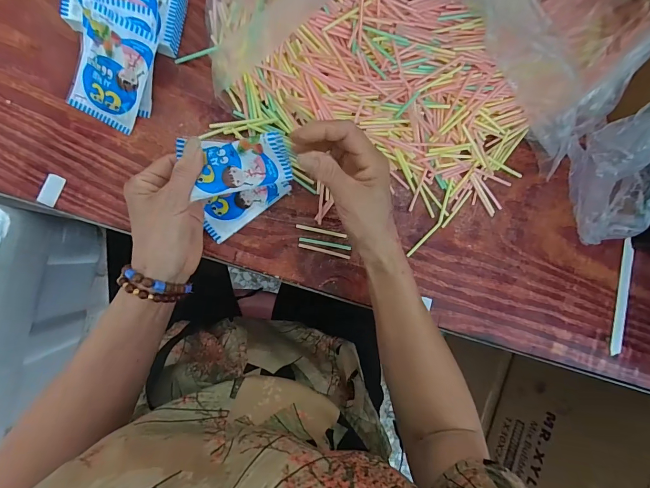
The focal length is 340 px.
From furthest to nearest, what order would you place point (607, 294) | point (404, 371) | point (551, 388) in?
point (551, 388) → point (607, 294) → point (404, 371)

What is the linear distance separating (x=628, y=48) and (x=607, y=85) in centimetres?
3.5

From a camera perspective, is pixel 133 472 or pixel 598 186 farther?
pixel 598 186

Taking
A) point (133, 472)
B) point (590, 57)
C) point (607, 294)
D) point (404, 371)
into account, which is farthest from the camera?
point (607, 294)

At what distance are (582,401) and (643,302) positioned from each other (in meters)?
0.248

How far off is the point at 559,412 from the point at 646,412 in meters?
0.160

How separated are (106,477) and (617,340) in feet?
1.984

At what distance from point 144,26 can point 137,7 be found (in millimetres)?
18

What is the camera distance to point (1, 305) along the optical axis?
1.171 ft

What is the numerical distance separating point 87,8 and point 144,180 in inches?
7.39

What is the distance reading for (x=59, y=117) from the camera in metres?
0.365

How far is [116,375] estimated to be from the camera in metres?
0.284

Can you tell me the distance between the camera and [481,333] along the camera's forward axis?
0.443 metres

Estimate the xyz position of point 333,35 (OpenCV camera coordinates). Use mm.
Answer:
(10, -245, 401)

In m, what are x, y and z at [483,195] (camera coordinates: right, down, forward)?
(0.205, -0.063, 0.442)

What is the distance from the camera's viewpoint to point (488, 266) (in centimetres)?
44.7

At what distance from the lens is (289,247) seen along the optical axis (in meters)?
0.402

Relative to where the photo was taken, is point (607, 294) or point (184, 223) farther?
point (607, 294)

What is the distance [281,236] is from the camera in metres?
0.402

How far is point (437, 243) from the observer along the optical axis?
433 millimetres

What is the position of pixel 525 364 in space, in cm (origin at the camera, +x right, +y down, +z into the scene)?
(45.7, 27.5, 77.9)

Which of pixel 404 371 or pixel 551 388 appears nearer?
pixel 404 371

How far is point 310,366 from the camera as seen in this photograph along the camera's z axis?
0.420 m
